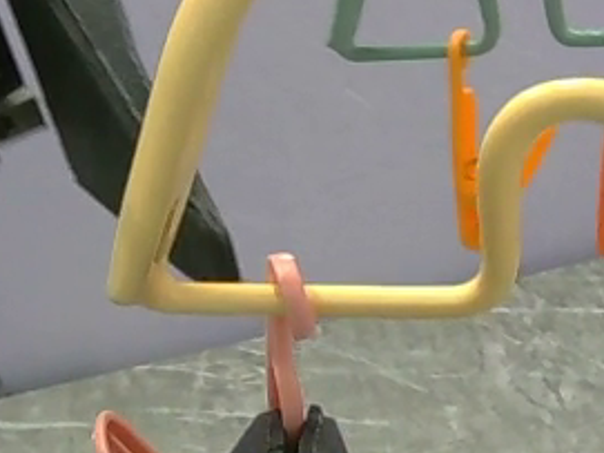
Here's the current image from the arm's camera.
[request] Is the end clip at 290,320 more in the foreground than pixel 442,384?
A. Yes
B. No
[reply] A. Yes
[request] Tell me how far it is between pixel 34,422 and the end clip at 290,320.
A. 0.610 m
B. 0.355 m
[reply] A. 0.610 m
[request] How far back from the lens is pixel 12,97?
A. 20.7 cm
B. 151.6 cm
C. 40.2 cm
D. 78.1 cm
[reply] A. 20.7 cm
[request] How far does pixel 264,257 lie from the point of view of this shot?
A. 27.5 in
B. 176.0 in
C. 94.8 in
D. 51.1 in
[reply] A. 27.5 in
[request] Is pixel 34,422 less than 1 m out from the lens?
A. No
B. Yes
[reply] B. Yes
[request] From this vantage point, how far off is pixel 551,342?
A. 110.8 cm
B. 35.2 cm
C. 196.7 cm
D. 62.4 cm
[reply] D. 62.4 cm
